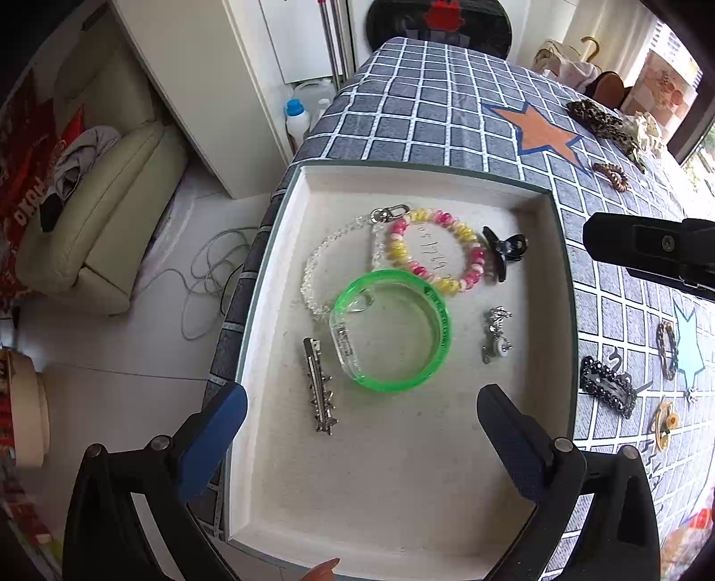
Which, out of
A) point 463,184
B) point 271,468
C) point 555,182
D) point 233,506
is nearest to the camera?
point 233,506

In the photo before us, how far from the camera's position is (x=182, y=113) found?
0.524 metres

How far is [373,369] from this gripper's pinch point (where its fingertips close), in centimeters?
4.6

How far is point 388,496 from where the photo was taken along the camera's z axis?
149 mm

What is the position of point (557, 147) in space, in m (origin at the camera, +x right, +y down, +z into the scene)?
(0.243, -0.196, 0.234)

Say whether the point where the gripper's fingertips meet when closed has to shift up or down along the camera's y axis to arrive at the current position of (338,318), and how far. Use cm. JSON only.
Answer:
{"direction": "up", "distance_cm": 2.6}

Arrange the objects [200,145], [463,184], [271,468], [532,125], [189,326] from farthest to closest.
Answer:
[189,326] > [200,145] > [532,125] > [463,184] > [271,468]

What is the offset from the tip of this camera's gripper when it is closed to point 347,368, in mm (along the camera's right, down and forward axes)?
(-7, 3, 33)

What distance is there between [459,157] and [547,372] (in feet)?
0.687

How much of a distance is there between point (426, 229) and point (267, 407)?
177 millimetres

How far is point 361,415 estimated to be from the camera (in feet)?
0.549

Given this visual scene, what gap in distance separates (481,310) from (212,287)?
88.6 cm

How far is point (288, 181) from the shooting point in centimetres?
23.8

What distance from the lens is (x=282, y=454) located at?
6.46 inches

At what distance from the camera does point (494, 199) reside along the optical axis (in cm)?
20.1

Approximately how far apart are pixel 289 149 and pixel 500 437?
984mm

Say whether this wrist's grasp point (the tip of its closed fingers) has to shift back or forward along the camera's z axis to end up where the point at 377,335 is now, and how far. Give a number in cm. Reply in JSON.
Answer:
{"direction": "forward", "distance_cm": 5.1}

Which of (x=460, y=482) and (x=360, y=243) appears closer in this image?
(x=460, y=482)

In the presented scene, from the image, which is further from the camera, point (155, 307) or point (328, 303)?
point (155, 307)

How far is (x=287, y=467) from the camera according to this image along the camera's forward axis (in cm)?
16.1

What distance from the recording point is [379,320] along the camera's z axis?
185 millimetres

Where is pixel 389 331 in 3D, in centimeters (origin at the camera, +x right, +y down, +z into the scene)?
(1.9, 1.7, 18.2)

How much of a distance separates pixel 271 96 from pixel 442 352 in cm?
85.7

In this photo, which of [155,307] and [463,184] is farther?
[155,307]

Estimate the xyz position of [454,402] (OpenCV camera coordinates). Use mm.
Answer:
(61, 63, 164)

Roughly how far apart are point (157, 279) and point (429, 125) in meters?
1.080

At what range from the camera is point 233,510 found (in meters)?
0.131
